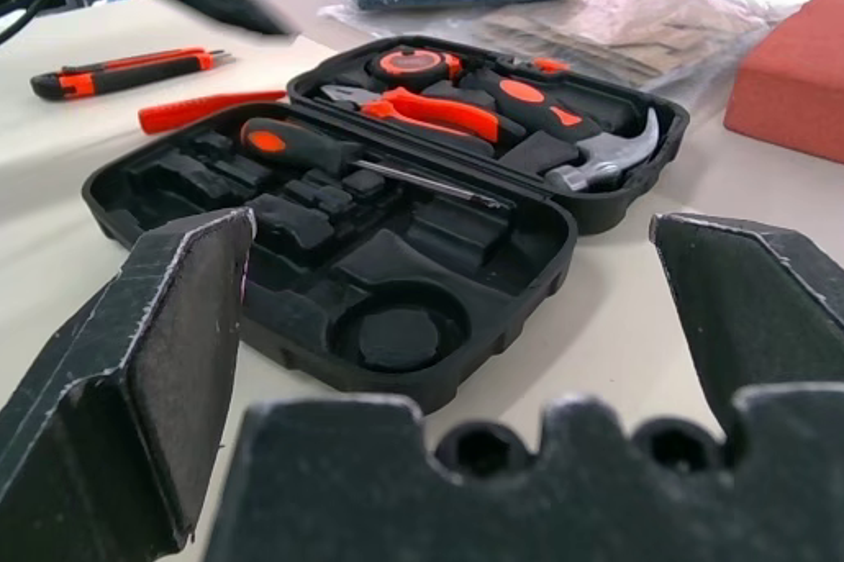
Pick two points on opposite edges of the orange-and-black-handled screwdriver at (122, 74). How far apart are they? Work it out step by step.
Real size ≈ 16.0 cm
Edge pixels: (34, 89), (229, 58)
Apparent size = √((229 − 34)² + (89 − 58)²) = 197 px
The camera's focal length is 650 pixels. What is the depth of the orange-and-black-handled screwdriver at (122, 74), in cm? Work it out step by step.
Distance = focal length × real size ÷ apparent size = 650 × 16.0 ÷ 197 = 52.8 cm
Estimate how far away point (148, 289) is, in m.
0.067
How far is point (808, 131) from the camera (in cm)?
40.2
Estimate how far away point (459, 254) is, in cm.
30.8
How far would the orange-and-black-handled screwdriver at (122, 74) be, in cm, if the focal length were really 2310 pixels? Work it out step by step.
Distance = focal length × real size ÷ apparent size = 2310 × 16.0 ÷ 197 = 187.6 cm
